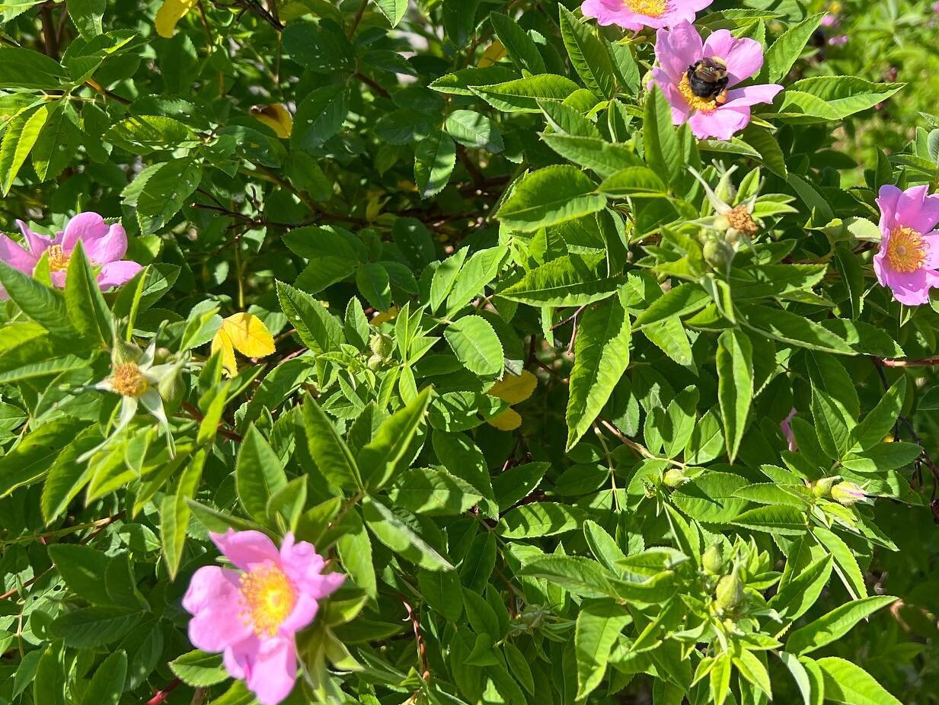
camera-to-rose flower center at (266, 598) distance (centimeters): 41.3
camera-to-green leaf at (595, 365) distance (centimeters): 47.8
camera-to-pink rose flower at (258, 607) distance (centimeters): 41.3
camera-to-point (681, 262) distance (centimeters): 44.1
